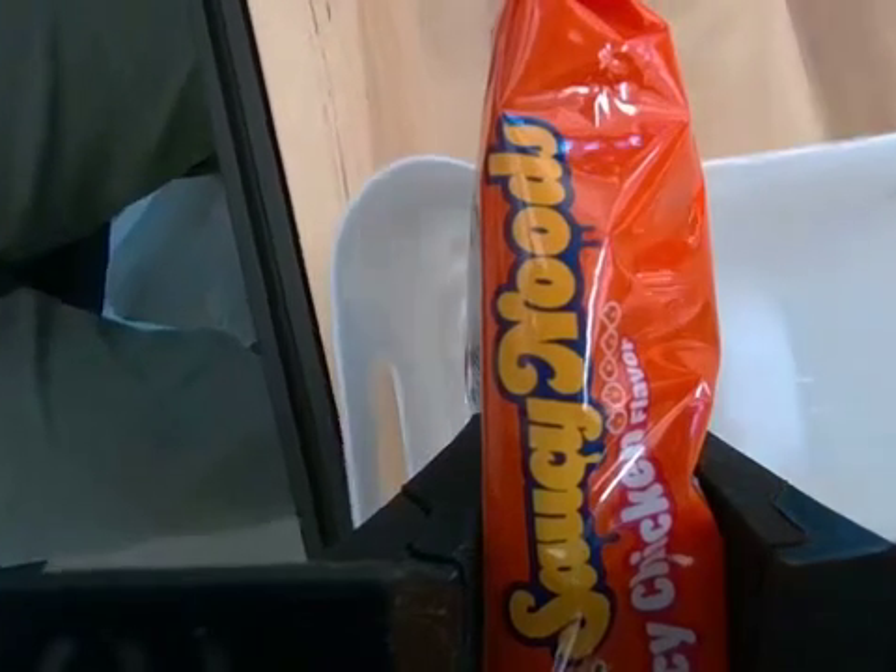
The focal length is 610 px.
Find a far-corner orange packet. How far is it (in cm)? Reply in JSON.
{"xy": [598, 307], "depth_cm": 7.1}
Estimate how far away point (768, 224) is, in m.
0.205
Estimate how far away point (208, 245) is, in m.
0.921
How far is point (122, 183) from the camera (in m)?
0.462
